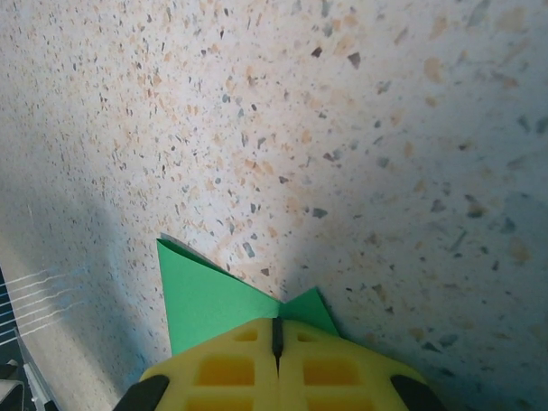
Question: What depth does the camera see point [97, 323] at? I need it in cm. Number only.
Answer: 23.0

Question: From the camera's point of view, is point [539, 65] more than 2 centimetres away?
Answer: Yes

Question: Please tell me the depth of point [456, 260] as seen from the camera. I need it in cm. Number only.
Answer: 5.8

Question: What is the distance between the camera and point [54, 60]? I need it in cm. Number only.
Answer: 16.8

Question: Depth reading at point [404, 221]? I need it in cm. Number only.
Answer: 6.3

